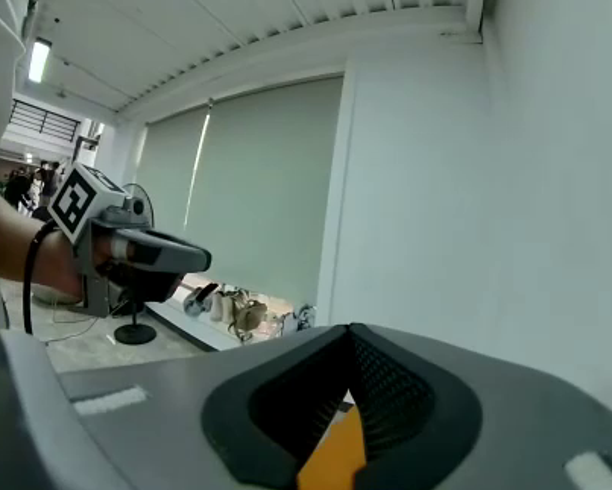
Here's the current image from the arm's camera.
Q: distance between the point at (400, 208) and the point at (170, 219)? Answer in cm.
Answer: 272.0 cm
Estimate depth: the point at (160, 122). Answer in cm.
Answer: 319.0 cm
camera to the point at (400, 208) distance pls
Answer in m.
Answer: 1.269 m
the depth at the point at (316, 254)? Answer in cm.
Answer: 174.9 cm
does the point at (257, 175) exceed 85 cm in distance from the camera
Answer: yes
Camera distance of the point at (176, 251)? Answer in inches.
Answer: 9.2 in
